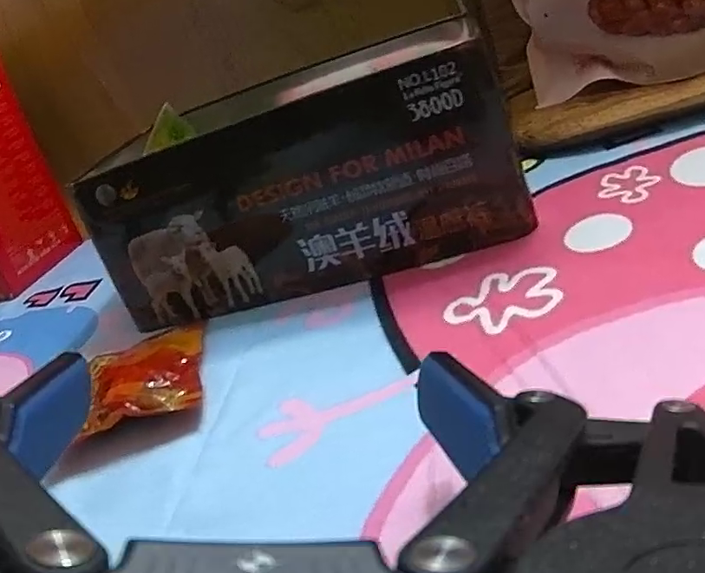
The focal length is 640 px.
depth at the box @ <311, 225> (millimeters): 276
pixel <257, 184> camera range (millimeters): 269
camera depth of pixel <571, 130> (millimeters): 330
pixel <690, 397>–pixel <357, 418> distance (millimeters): 103
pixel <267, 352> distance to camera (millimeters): 259
